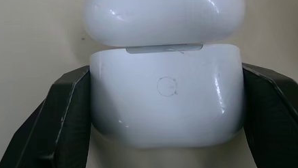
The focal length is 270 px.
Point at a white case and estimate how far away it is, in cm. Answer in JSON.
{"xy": [166, 93], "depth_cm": 8.1}
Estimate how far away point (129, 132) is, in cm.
7.9
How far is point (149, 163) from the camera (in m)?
0.09
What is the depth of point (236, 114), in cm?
7.9
